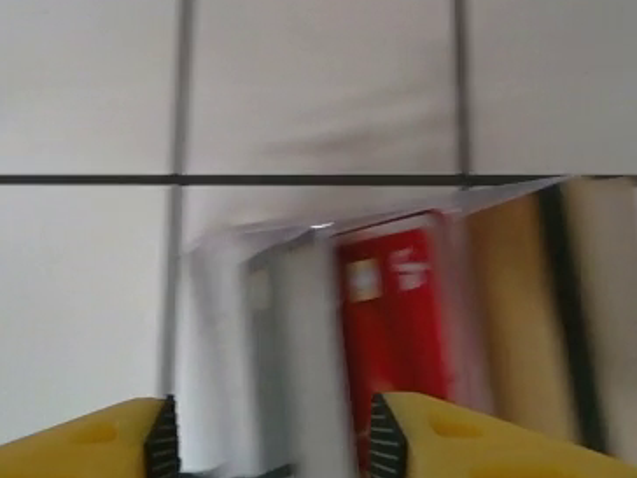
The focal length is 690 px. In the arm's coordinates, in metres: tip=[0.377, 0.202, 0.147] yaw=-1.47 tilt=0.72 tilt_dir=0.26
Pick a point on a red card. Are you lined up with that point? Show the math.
Red card: pixel (396, 328)
Where the gripper would land if lowered vertically: (316, 393)
Offset right in the image ~ 0.021 m
Offset up in the image ~ 0.016 m
Image right, in the arm's axes = (cos(yaw), sin(yaw)) = (cos(-1.47), sin(-1.47)) = (0.101, -0.995)
Image up, in the arm's axes = (-sin(yaw), cos(yaw)) = (0.995, 0.101)
Move = offset right * image right + offset up * image up = 0.021 * (0.101, -0.995) + 0.016 * (0.995, 0.101) = (0.018, -0.019) m
New position = tip + move = (0.377, 0.202) + (0.018, -0.019) = (0.395, 0.183) m
Length of the move = sqrt(0.018**2 + (-0.019)**2) = 0.026 m
Lined up (within 0.02 m)? 0.026 >= 0.02, so no
